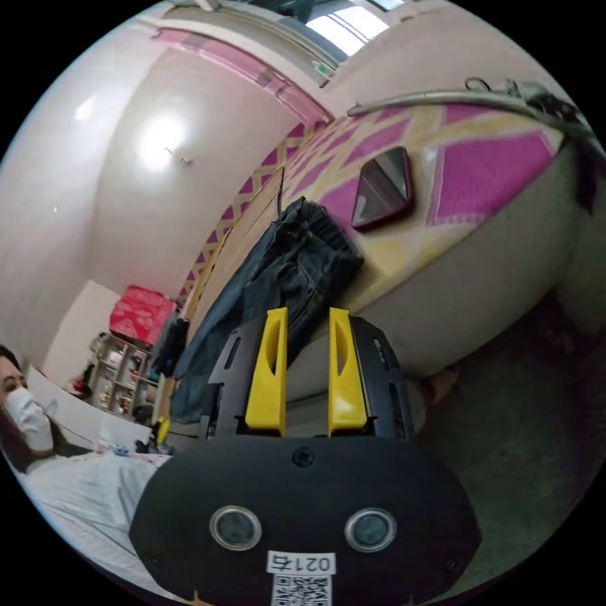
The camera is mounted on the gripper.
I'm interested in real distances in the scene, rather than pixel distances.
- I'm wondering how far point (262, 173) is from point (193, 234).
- approx. 133.5 centimetres
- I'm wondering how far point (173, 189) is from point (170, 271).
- approx. 146.8 centimetres
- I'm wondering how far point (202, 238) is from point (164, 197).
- approx. 83.4 centimetres
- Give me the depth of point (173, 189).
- approx. 189.1 centimetres
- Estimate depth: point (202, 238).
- approx. 249.1 centimetres
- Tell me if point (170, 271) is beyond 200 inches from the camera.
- no
